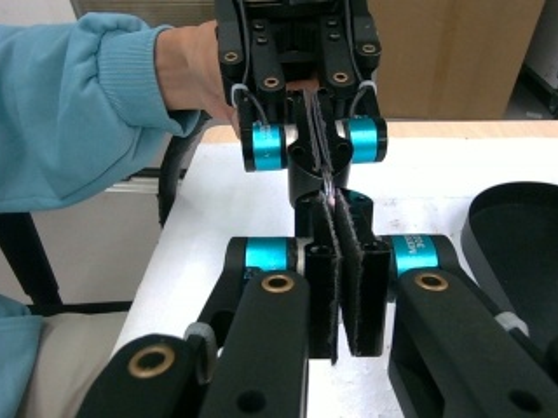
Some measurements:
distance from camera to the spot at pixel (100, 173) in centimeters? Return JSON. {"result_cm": 32.1}
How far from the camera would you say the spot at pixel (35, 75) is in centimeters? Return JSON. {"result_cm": 28.6}
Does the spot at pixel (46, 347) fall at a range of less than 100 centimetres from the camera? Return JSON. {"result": true}
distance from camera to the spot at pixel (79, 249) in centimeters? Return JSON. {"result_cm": 133.2}
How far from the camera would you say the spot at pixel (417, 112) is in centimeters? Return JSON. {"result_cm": 184.9}
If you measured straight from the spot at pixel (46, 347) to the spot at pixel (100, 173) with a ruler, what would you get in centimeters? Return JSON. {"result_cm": 25.5}
